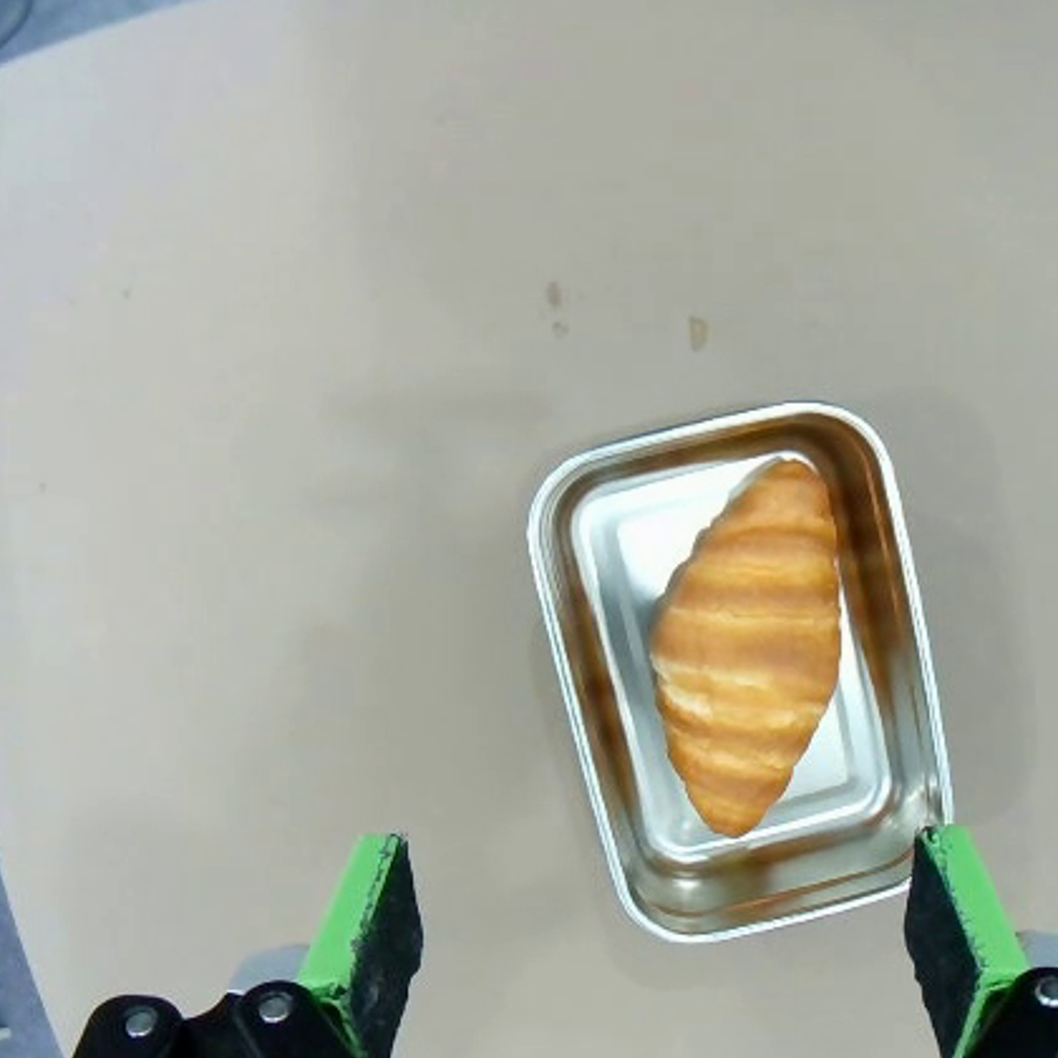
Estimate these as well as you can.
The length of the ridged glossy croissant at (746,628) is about 13 centimetres.
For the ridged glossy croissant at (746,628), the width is 7 centimetres.
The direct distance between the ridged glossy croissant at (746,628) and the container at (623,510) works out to 7 centimetres.
